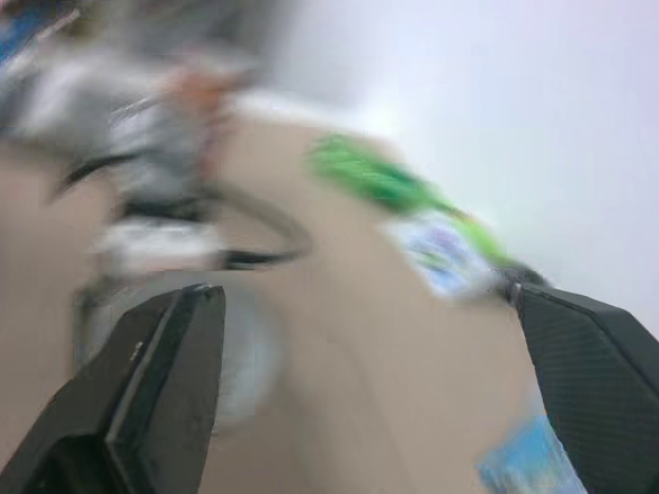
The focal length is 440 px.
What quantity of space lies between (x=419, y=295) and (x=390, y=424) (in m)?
0.189

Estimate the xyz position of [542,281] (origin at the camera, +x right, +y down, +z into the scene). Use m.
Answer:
(0.282, 0.046, 0.586)

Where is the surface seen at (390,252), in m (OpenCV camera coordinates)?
(0.076, 0.007, 0.559)

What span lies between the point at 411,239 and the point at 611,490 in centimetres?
54.0

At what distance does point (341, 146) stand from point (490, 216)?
9.89 inches

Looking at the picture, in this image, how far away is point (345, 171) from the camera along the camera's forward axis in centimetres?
67.3

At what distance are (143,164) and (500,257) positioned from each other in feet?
1.687

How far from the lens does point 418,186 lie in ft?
2.146

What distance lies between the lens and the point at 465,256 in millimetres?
584

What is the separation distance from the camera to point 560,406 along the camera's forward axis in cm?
8.4

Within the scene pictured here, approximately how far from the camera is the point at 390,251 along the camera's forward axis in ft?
1.841

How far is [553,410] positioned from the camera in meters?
0.087

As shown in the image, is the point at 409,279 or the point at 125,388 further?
the point at 409,279

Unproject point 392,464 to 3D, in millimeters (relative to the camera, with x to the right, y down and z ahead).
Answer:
(48, 165, 332)

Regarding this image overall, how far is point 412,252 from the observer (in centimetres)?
58.3

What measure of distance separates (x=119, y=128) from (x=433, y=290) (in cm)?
38.7

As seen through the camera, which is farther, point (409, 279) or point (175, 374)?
point (409, 279)

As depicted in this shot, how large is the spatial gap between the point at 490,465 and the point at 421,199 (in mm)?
380

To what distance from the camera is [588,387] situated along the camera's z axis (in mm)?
75

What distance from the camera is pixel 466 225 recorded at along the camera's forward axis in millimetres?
630

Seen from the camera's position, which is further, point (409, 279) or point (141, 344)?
point (409, 279)
